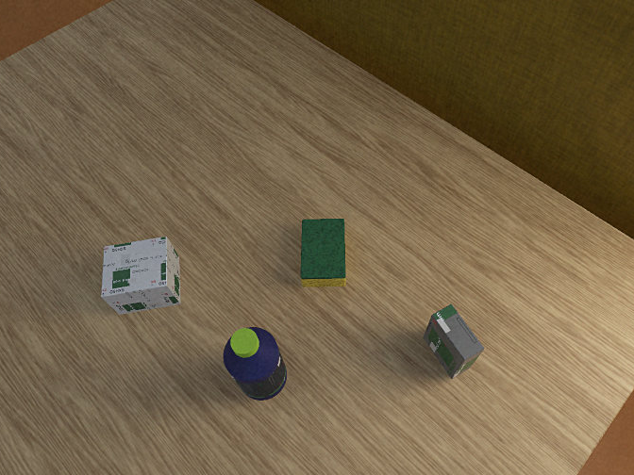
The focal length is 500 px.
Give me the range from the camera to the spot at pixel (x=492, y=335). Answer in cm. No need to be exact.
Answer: Around 69 cm.
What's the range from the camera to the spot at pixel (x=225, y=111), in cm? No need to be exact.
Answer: Roughly 94 cm.
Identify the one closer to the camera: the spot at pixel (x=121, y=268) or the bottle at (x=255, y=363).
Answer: The bottle at (x=255, y=363) is in front.
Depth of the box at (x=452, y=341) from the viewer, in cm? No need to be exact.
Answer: I'd estimate 60 cm.
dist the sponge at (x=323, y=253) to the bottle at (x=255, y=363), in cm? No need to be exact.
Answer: Roughly 22 cm.
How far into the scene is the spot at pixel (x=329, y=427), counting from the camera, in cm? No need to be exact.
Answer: I'd say 64 cm.
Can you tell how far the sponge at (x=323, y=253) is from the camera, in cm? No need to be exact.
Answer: 74 cm from the camera.
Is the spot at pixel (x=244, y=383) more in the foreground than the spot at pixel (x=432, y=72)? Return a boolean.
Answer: True
